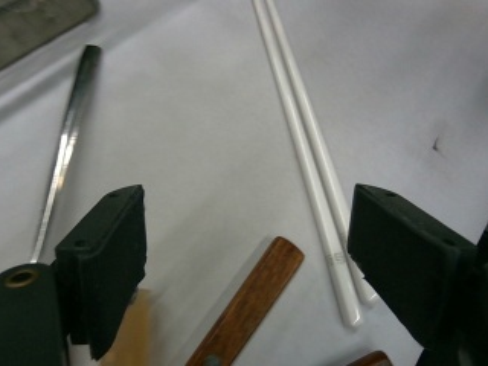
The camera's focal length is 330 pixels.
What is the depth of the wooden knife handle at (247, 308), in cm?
14.1
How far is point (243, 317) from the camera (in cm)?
13.9
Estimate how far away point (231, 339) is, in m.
0.14
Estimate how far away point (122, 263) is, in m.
0.08
